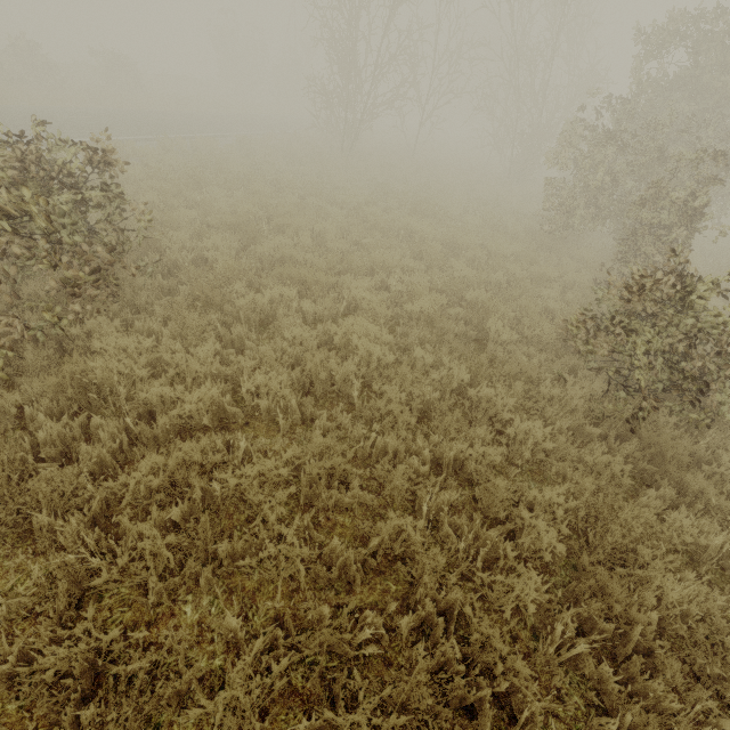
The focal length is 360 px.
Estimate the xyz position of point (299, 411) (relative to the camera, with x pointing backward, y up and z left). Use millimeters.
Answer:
(-4492, -569, 807)

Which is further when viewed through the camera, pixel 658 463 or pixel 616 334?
pixel 616 334

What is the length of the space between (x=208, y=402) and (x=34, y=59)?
31844 millimetres

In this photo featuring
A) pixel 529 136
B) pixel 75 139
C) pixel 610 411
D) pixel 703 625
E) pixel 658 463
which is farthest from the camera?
pixel 529 136

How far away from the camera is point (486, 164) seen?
25.4m

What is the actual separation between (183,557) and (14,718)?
3.74 ft

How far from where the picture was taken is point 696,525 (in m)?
3.72

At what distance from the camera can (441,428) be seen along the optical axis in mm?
4395

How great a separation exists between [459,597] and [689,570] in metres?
2.71

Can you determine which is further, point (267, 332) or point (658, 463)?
point (267, 332)

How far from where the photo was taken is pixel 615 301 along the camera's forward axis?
5004 millimetres

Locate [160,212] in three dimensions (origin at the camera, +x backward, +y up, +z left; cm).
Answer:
(-827, 345, 464)

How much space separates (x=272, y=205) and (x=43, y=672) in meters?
9.97

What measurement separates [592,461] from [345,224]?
26.9 feet

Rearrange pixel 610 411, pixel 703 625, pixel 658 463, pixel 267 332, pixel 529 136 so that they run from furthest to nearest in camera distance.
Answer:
1. pixel 529 136
2. pixel 267 332
3. pixel 610 411
4. pixel 658 463
5. pixel 703 625

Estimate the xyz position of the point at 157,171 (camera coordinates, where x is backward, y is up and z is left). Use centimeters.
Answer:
(-1038, 550, 588)

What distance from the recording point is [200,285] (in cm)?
540

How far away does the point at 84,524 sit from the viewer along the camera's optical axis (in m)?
2.93

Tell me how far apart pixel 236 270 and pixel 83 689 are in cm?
538

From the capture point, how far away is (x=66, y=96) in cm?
2159

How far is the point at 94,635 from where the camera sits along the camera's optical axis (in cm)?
231

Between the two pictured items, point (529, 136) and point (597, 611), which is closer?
point (597, 611)

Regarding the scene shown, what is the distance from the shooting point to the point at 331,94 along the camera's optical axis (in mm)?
17844
